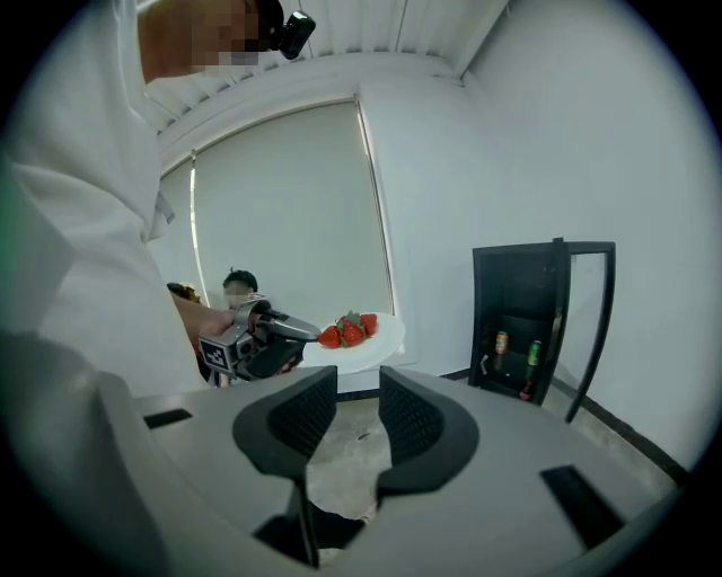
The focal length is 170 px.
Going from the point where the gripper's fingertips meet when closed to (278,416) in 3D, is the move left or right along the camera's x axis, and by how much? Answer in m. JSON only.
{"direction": "left", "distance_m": 0.028}

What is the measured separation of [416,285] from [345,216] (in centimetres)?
68.4

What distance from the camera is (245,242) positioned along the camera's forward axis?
1.19 m

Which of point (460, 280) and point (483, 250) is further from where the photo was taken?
point (460, 280)

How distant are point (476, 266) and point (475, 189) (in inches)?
29.49

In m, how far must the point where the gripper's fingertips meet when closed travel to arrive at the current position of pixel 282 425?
0.06

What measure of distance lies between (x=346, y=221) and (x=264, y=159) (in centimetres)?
90.8

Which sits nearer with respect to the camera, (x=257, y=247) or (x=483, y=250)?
(x=483, y=250)

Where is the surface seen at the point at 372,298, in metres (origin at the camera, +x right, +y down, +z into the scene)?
(0.081, 0.084, 1.233)

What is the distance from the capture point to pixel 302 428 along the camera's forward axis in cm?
7.0

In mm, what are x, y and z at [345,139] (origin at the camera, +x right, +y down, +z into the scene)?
(-125, -1156, 1085)

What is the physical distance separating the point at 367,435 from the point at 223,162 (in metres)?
2.46

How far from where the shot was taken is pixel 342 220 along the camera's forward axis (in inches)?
45.50

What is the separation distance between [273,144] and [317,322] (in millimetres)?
1523

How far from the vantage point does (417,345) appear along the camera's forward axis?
114.9 cm

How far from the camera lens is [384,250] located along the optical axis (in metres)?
1.18

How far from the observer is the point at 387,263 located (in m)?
1.17

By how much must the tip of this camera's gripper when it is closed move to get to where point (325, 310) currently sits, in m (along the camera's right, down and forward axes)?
(-0.265, 0.127, 1.149)

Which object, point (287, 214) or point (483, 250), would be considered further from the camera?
point (287, 214)

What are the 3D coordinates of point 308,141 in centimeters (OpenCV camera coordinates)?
(-42.3, -115.8, 108.0)

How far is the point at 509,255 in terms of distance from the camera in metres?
0.57

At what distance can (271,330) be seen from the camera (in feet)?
0.76

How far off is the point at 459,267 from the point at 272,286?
4.528 ft

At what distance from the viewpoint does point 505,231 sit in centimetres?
101.7

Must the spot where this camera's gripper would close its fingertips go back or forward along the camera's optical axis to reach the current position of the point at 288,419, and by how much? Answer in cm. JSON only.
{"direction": "back", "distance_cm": 4.5}
